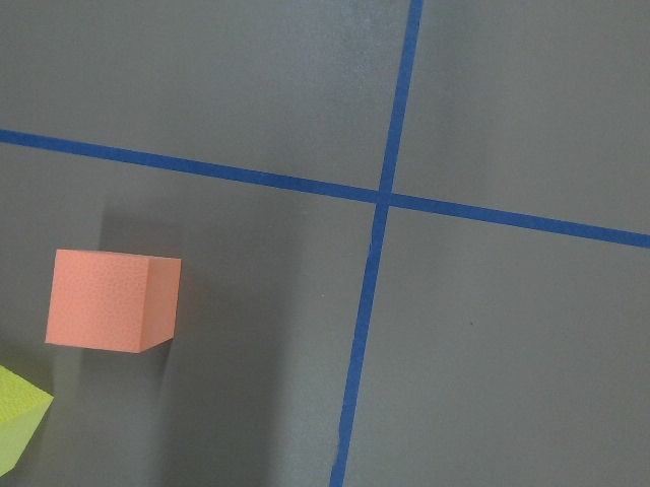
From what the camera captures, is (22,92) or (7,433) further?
(22,92)

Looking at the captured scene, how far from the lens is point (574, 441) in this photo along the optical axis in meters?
0.35

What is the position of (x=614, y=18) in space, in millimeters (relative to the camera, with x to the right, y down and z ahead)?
(225, -174, 362)

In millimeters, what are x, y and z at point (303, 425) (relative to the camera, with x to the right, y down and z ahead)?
(-17, 139, 355)

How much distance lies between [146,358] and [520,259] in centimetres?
29.5

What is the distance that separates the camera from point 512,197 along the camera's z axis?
0.36m

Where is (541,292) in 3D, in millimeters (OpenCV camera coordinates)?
(165, 39, 356)

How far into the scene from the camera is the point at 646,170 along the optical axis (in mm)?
358

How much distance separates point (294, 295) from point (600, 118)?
27.3cm

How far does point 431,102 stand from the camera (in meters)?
0.36

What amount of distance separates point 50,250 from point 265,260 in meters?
0.17

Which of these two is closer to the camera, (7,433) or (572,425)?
(7,433)

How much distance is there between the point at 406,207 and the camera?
0.36 meters

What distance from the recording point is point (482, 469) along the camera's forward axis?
0.35 m

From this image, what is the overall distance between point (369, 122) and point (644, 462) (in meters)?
0.33

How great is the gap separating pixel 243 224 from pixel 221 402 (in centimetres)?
13.6

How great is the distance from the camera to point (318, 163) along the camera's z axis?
1.185ft

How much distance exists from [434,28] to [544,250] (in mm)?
191

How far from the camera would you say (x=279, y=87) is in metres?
0.36

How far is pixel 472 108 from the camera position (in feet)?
1.18
